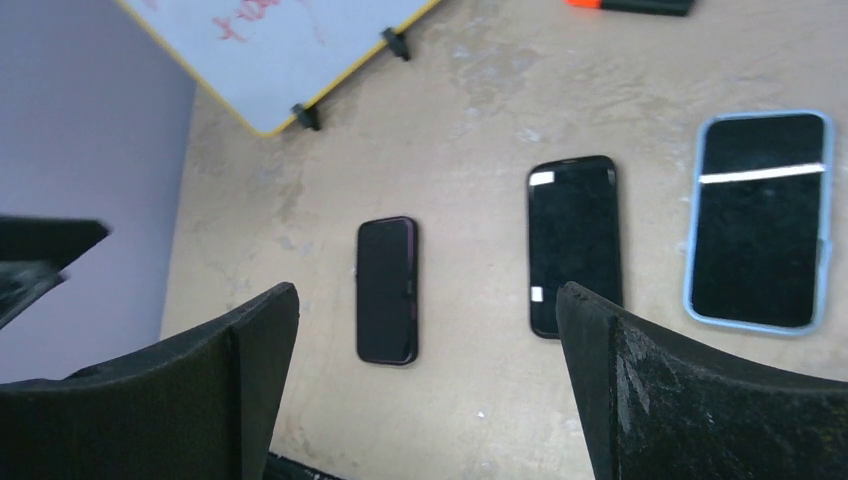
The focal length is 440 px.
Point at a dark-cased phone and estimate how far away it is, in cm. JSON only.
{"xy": [387, 237], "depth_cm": 46.2}
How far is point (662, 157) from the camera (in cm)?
34.1
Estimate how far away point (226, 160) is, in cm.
66.6
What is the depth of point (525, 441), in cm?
36.7
